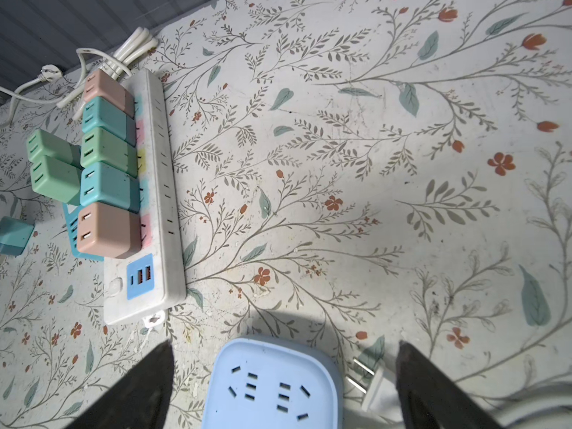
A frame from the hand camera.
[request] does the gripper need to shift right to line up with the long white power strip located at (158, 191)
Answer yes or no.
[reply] no
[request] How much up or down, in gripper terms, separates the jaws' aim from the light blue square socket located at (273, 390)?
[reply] down 9.2 centimeters
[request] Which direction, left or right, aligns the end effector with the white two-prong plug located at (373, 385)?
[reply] right
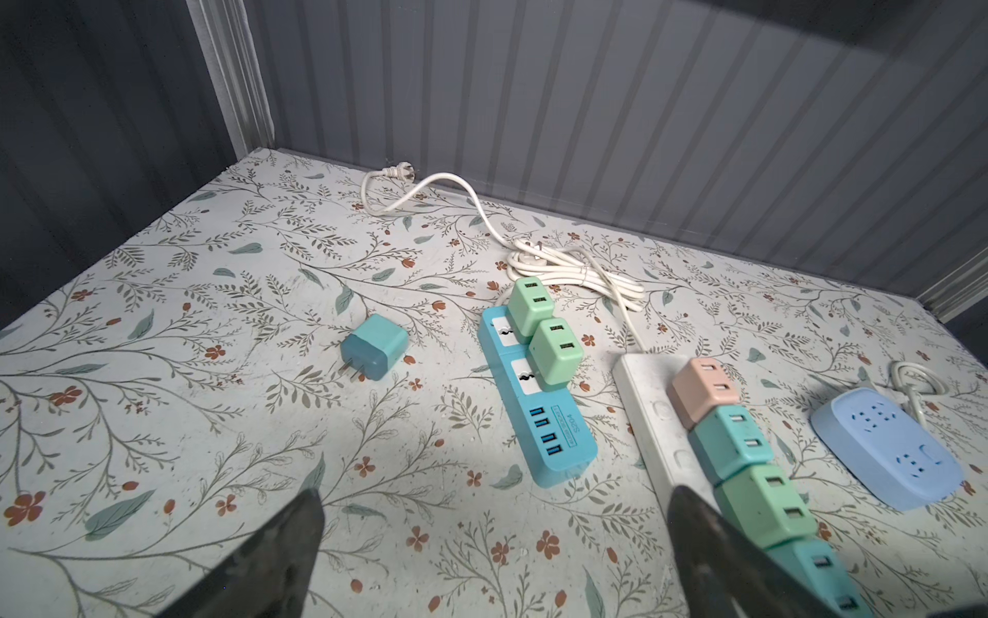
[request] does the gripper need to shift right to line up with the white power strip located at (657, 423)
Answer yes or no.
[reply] yes
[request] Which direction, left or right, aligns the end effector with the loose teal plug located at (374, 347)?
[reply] left
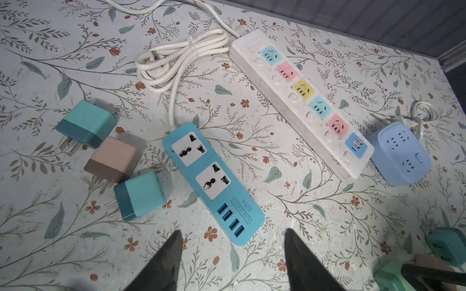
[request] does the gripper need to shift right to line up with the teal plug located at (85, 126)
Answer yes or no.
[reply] no
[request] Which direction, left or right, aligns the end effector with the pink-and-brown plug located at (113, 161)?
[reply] left
